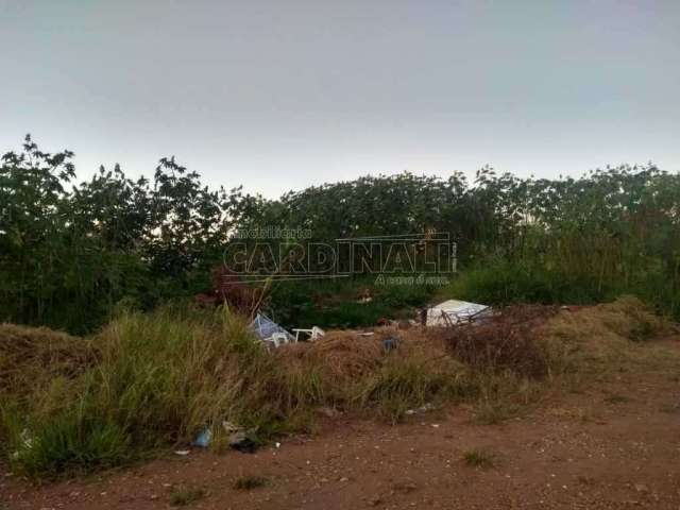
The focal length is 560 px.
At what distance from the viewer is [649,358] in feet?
17.0

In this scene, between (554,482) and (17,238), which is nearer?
(554,482)

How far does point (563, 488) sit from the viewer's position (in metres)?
2.60

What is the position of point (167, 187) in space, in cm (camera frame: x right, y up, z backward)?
(-222, 87, -720)

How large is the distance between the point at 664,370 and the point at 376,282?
187 inches

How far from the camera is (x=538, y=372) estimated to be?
450 cm

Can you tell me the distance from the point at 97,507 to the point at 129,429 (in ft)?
2.24

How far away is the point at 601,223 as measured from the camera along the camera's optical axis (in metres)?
8.49

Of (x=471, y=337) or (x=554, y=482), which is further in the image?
(x=471, y=337)

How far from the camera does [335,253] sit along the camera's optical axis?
963cm

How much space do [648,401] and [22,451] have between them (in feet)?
13.1

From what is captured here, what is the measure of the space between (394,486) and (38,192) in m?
4.31

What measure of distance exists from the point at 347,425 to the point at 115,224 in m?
4.53

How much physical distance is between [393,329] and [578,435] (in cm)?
206

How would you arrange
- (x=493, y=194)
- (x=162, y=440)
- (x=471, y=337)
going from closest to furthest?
(x=162, y=440) → (x=471, y=337) → (x=493, y=194)

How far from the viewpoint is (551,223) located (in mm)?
8938

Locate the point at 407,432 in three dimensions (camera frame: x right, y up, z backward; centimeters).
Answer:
(41, -108, -340)

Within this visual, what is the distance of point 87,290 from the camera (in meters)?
5.26

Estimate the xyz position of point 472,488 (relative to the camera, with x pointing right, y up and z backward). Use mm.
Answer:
(615, -1084, -2604)

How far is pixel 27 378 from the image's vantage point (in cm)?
353

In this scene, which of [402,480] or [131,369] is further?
[131,369]

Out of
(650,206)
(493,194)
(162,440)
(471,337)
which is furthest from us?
(493,194)

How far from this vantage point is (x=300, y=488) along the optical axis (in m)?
2.65
